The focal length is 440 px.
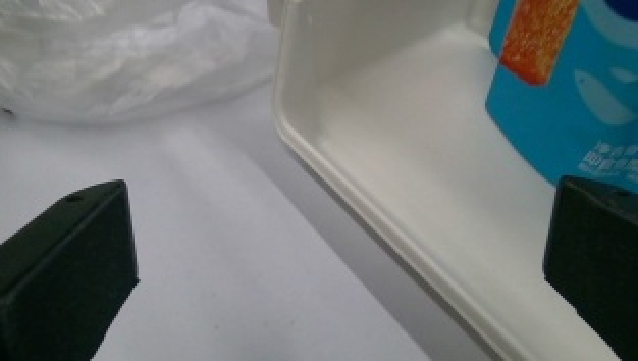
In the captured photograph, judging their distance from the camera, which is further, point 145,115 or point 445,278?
point 145,115

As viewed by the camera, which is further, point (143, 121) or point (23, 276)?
point (143, 121)

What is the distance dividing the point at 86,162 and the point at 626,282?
0.226 meters

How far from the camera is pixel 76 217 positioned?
0.242 ft

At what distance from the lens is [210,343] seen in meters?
0.169

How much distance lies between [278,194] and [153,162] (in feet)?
0.222

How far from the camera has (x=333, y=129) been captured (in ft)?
0.797

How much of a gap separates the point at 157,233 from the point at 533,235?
0.170 metres

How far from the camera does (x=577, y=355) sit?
0.173 metres

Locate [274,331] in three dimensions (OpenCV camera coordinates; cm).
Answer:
(-1.8, 5.8, 17.4)

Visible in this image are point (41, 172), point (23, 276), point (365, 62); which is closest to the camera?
point (23, 276)

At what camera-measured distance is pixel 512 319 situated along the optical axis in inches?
7.12

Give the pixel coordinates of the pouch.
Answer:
(612, 49)

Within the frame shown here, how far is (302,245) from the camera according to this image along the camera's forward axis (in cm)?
19.8

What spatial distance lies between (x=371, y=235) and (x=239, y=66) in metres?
0.121

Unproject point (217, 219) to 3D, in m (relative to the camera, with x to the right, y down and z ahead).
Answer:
(-0.047, 0.018, 0.204)

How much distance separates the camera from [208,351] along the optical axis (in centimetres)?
16.7

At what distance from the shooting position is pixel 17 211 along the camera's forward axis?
201mm
